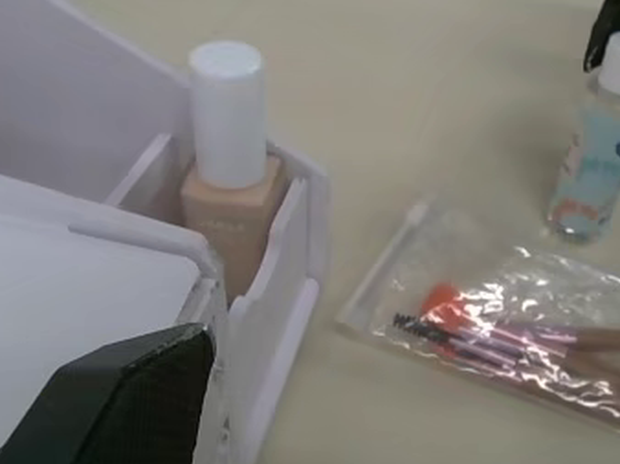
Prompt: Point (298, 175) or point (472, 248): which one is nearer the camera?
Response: point (298, 175)

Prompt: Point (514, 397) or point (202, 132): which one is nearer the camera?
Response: point (202, 132)

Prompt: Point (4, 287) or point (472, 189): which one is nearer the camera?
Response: point (4, 287)

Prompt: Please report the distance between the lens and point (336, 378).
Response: approximately 12.6 inches

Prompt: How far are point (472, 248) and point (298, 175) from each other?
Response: approximately 5.6 inches

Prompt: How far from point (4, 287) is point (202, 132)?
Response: approximately 3.9 inches

